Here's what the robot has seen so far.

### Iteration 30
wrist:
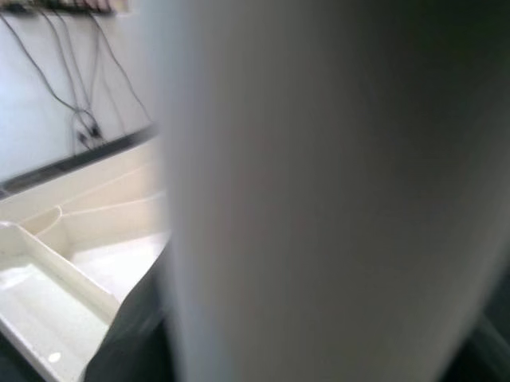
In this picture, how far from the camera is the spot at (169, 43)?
4.8 cm

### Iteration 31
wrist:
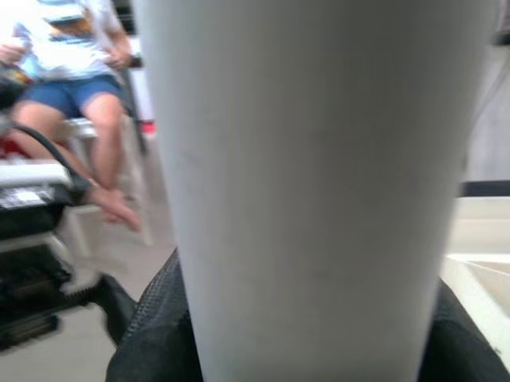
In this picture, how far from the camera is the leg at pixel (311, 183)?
4.7 cm
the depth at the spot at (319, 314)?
5.6 cm
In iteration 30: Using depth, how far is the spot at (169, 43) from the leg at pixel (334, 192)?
3.4 cm
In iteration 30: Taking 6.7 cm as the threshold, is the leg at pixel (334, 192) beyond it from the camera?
No
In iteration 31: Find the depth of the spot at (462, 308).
6.8 cm
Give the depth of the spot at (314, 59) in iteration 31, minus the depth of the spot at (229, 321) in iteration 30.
-2.6 cm
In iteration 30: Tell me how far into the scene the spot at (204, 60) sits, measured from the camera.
5.0 cm
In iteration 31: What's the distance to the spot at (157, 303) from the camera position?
6.4 cm
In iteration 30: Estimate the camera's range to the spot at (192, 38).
4.8 cm
